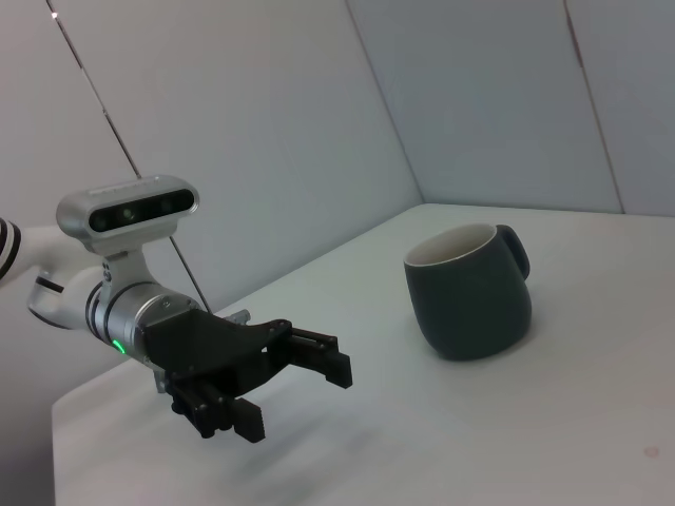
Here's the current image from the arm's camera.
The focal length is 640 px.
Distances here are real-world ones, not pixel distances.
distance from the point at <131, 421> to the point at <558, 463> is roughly 44.5 cm
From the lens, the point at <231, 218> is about 89.2 cm away.
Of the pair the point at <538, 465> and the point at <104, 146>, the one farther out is the point at <104, 146>.
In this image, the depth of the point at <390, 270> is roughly 77.1 cm.
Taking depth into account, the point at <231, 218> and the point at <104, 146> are 18.6 cm apart.
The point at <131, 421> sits 65.2 cm from the camera.
